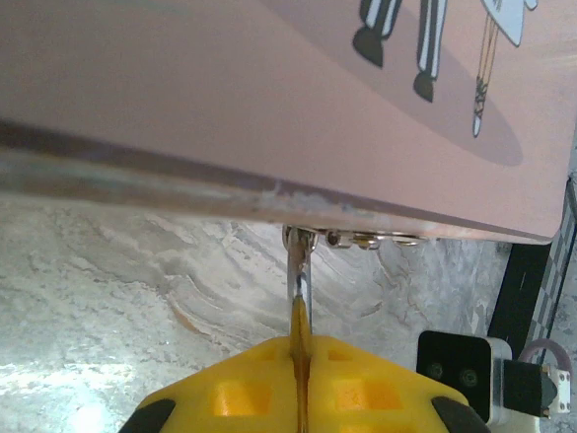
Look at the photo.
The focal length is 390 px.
How much distance separates the camera from the point at x=435, y=404?
0.061 metres from the camera.
Given the point at x=535, y=381 and the point at x=319, y=363, return the one farther from the camera.
Looks like the point at x=535, y=381.
Say the depth of the point at x=348, y=367.
About 0.073 metres from the camera.
Range to the point at x=425, y=370?
The depth is 0.205 metres.
From where the camera is, is the point at x=85, y=250 the more distant one compared to the point at x=197, y=231?
No.
